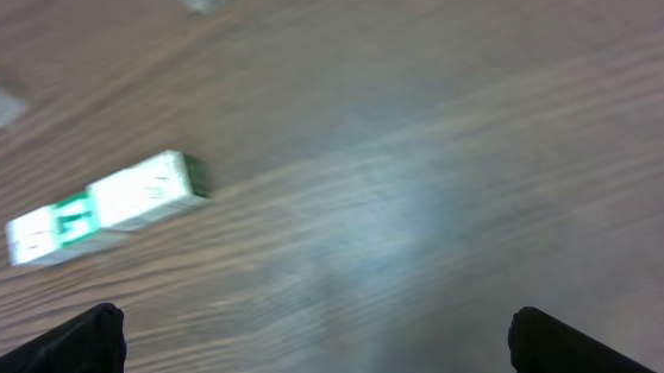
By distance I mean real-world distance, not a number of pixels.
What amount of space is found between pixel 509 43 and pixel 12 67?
371 mm

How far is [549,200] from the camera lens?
8.52 inches

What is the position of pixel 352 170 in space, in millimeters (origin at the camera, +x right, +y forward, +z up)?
(13, 239, 10)

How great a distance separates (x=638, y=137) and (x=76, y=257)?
35.6 centimetres

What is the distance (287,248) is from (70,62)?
22.7cm

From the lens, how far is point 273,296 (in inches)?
9.17

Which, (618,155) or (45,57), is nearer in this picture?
(618,155)

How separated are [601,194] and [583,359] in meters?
0.177

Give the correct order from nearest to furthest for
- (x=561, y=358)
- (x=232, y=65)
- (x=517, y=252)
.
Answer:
(x=561, y=358)
(x=517, y=252)
(x=232, y=65)

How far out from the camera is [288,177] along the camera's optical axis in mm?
245

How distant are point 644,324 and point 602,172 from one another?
3.17 inches

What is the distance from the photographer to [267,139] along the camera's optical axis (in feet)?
0.828

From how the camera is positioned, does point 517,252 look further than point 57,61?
No

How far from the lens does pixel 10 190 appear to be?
28.0 cm

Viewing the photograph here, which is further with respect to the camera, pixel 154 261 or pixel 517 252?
pixel 154 261

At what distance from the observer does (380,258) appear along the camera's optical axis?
22.6 cm

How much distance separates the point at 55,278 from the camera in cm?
26.0

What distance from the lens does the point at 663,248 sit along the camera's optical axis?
20.3 centimetres

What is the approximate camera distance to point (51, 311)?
256 mm

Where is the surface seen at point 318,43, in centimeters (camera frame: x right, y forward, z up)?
(-0.9, 25.9, 9.7)

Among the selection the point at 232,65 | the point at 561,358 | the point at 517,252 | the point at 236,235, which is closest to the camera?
the point at 561,358

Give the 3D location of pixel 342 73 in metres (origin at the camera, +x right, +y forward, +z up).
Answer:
(0.007, 0.252, 0.074)

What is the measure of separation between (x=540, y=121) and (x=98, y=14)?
1.075 feet
